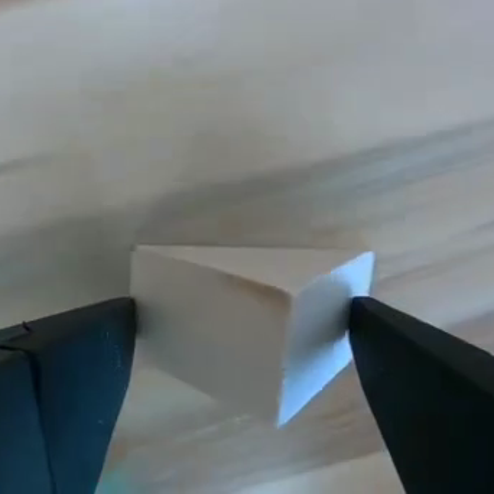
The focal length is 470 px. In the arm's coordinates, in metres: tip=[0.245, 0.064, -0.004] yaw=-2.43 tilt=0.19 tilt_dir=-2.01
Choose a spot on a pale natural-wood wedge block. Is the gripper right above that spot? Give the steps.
Pale natural-wood wedge block: at (247, 325)
Where the gripper would land: (242, 320)
Error right in the picture ≈ -0.003 m
Error up in the picture ≈ 0.005 m
Picture right, in the arm's axes = (cos(yaw), sin(yaw)) = (cos(-2.43), sin(-2.43)) = (-0.757, -0.653)
Picture up, in the arm's axes = (-sin(yaw), cos(yaw)) = (0.653, -0.757)
Move = error right × picture right + error up × picture up = -0.003 × (-0.757, -0.653) + 0.005 × (0.653, -0.757) = (0.006, -0.002) m
New position = tip + move = (0.245, 0.064) + (0.006, -0.002) = (0.251, 0.062) m
Length of the move = √(0.006² + (-0.002)²) = 0.006 m
Lined up (within 0.02 m)? 0.006 < 0.02, so yes
